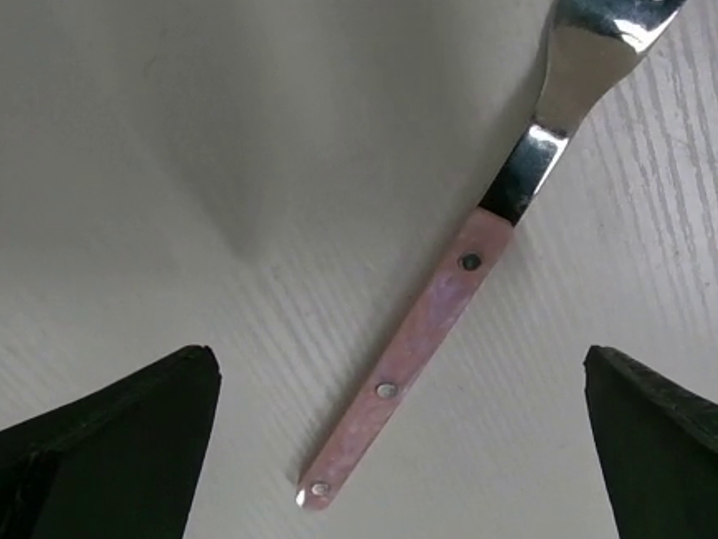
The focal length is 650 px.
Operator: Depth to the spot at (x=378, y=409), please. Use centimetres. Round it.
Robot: 19cm.
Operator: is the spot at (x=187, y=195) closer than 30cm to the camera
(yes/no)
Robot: Yes
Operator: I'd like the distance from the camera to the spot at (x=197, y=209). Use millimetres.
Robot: Roughly 165mm.
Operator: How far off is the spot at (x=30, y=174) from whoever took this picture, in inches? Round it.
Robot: Roughly 6in.
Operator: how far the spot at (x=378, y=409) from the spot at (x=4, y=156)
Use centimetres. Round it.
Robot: ~12cm
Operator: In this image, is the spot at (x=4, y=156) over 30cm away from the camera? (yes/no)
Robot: No
